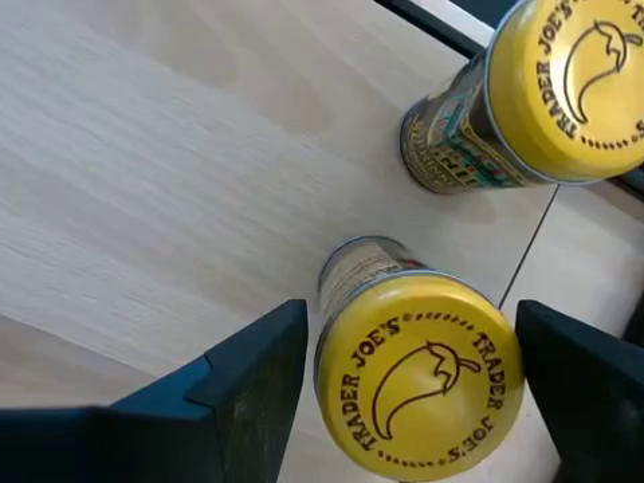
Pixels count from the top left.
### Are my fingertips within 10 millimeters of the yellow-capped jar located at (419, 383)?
no

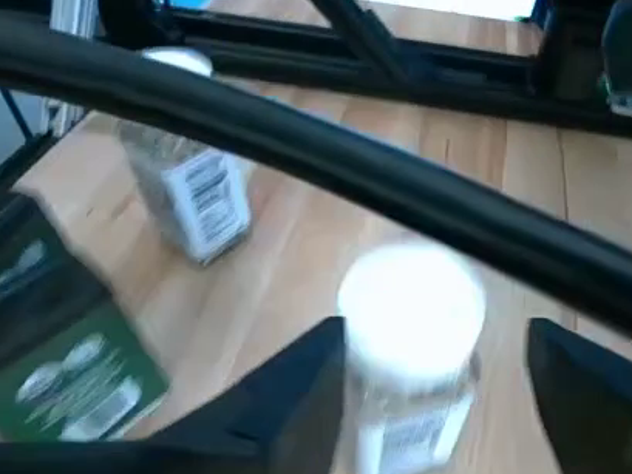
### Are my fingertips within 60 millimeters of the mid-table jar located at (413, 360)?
yes

